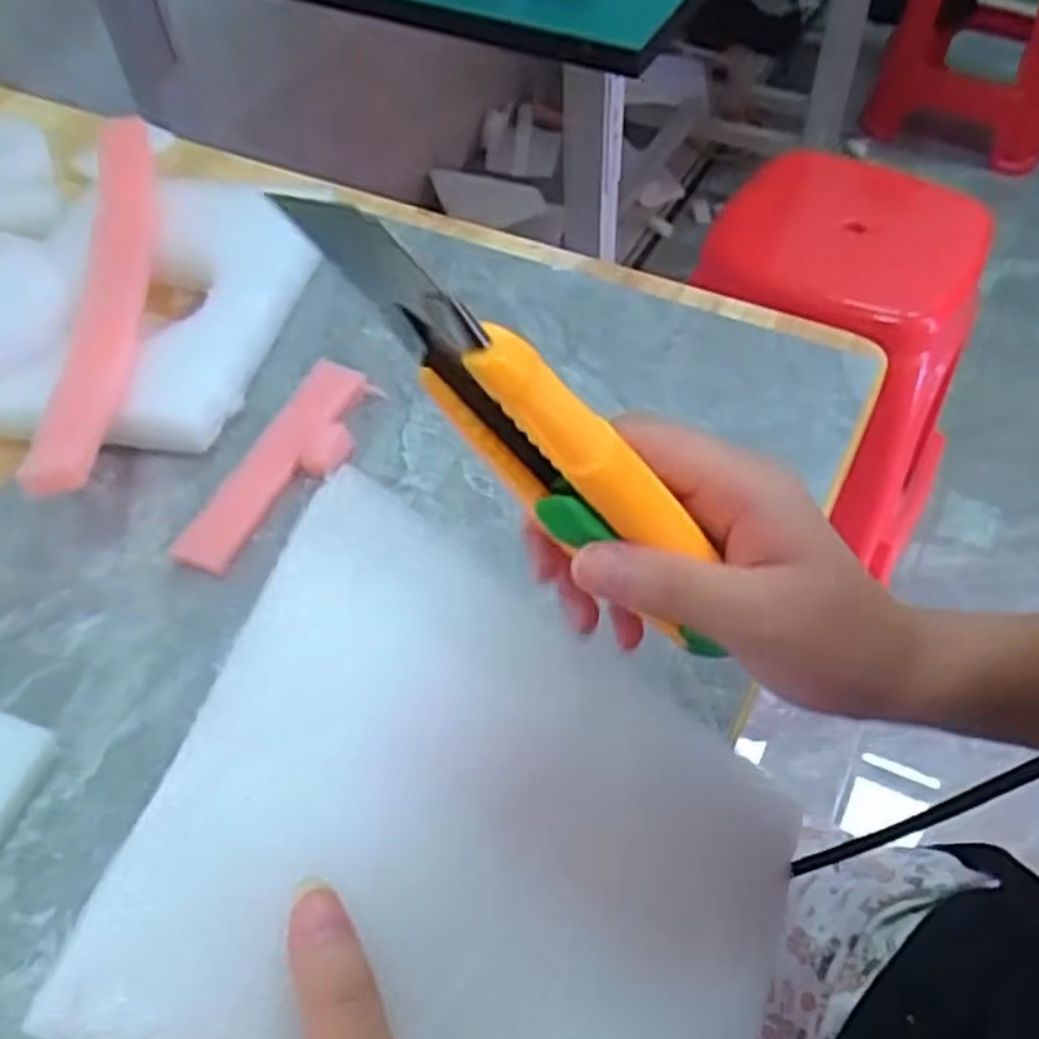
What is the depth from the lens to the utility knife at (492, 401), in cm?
21.9
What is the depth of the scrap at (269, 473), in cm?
42.2
